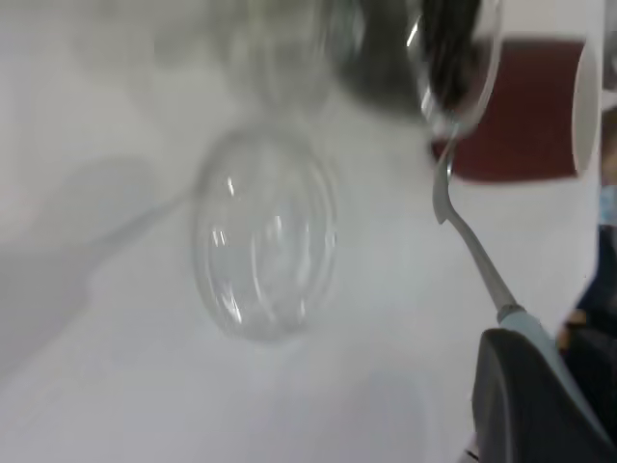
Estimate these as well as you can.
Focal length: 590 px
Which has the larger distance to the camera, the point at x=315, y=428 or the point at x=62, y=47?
the point at x=315, y=428
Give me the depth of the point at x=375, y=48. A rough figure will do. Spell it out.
twenty centimetres
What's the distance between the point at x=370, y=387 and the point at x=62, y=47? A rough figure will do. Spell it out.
twenty-six centimetres
